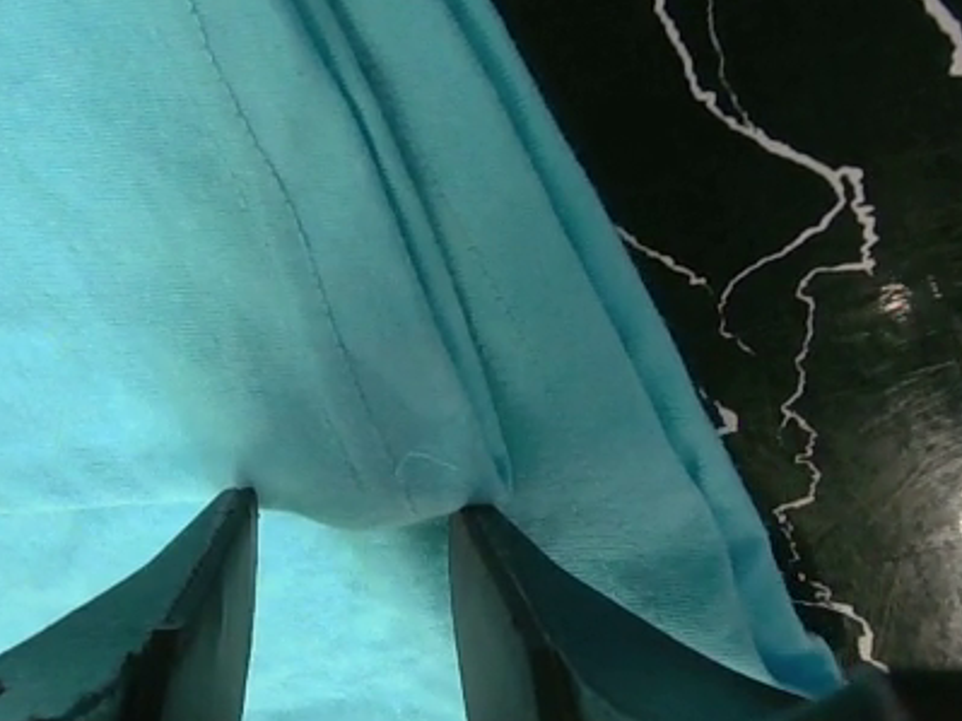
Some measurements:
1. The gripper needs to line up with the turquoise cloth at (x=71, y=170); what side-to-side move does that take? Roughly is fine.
4cm to the left
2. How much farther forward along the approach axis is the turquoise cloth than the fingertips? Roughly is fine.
~3cm
